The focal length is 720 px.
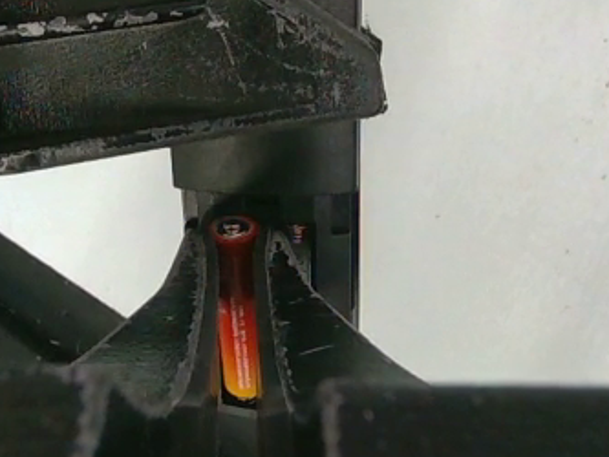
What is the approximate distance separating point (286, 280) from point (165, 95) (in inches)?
1.64

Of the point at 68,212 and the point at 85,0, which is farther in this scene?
the point at 68,212

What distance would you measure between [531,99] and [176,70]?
0.229 meters

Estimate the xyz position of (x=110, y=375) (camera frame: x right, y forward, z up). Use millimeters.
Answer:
(-21, 76, -16)

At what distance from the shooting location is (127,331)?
0.093 metres

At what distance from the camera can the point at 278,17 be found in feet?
0.406

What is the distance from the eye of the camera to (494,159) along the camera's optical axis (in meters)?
0.321

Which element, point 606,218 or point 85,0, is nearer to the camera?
point 85,0

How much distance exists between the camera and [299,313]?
0.329 ft

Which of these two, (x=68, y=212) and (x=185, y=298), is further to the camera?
(x=68, y=212)

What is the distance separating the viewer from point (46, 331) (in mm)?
374

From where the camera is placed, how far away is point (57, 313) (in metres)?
0.372

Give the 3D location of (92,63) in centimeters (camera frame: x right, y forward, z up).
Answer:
(-3.9, 12.7, 3.0)

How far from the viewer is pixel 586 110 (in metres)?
0.313

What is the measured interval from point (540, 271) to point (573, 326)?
0.026 m

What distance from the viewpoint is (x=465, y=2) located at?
326 mm

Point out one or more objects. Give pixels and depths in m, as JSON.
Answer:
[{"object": "red-orange battery", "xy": [235, 342], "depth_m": 0.142}]
